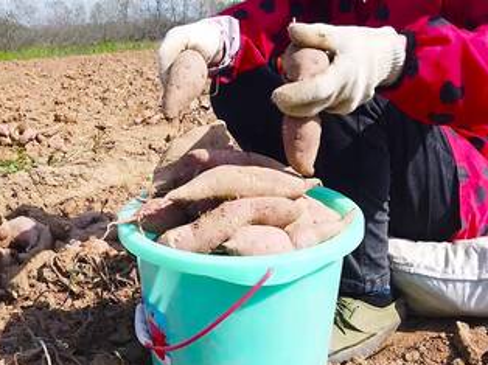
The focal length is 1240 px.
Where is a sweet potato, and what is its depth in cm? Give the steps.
Location: (241, 185)
Edge pixels: (165, 196), (317, 180)
Apparent span = sqrt((317 - 165)**2 + (196 - 180)**2) = 153 px
Real span ~ 19.6 cm
Depth = focal length * real span / apparent span = 1240 * 19.6 / 153 = 158.8 cm
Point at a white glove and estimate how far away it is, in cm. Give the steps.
Location: (344, 70)
Edge pixels: (275, 103), (403, 36)
Apparent span = sqrt((403 - 275)**2 + (103 - 36)**2) = 144 px
Real span ~ 17.8 cm
Depth = focal length * real span / apparent span = 1240 * 17.8 / 144 = 153.3 cm
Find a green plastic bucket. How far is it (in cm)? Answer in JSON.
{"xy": [252, 334], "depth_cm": 154.0}
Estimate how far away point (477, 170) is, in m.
1.835
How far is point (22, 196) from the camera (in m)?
2.335
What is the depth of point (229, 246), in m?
1.491
